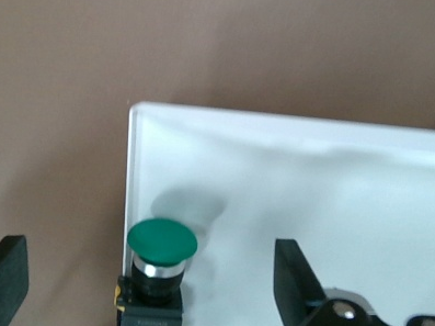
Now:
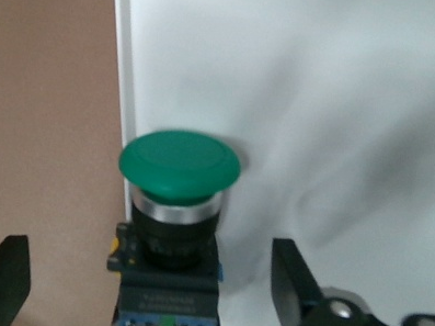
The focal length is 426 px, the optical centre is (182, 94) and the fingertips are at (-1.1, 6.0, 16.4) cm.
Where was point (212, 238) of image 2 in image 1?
[178, 287]
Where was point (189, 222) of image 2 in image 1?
[166, 276]
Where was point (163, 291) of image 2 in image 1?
[149, 318]
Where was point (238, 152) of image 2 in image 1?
[198, 236]
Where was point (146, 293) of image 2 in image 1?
[139, 320]
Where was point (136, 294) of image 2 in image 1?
[133, 320]
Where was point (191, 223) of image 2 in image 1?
[167, 277]
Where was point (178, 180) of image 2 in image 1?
[162, 250]
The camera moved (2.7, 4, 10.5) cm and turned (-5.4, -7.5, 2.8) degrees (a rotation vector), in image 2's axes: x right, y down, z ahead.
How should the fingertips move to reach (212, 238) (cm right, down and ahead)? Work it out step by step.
In image 1: (178, 287)
Lens distortion: small
With the camera's turn undone = (178, 287) rotated by (5.4, 7.5, -2.8) degrees = (241, 240)
Disparity in x = 241 - 212 = 29 px
Pixels from centre = 241 - 182 = 59 px
Depth = (focal length · move right - pixels from centre · move ahead) / disparity = (426 · 2.7 - 59 · 10.5) / 29 = (1150.2 - 619.5) / 29 = 530.7 / 29 = 18.3 cm
Right of the camera = (x - centre x) · depth / focal length = (212 - 182) · 18.3 / 426 = 1.3 cm
Down from the camera = (y - centre y) · depth / focal length = (238 - 94) · 18.3 / 426 = 6.2 cm
From the fingertips = (right, down, depth) - fingertips = (1.3, 6.2, 18.3) - (-1.1, 6.0, 16.4) = (2.4, 0.2, 1.9) cm
Would the fingertips close on that exact spot? no
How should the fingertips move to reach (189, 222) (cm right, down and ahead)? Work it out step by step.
In image 1: (166, 276)
Lens distortion: small
With the camera's turn undone = (166, 276) rotated by (5.4, 7.5, -2.8) degrees = (229, 230)
Disparity in x = 229 - 189 = 40 px
Pixels from centre = 229 - 182 = 47 px
Depth = (focal length · move right - pixels from centre · move ahead) / disparity = (426 · 2.7 - 47 · 10.5) / 40 = (1150.2 - 493.5) / 40 = 656.7 / 40 = 16.4 cm
Right of the camera = (x - centre x) · depth / focal length = (189 - 182) · 16.4 / 426 = 0.3 cm
Down from the camera = (y - centre y) · depth / focal length = (222 - 94) · 16.4 / 426 = 4.9 cm
From the fingertips = (right, down, depth) - fingertips = (0.3, 4.9, 16.4) - (-1.1, 6.0, 16.4) = (1.4, -1.1, 0.0) cm
Would the fingertips close on that exact spot? maybe
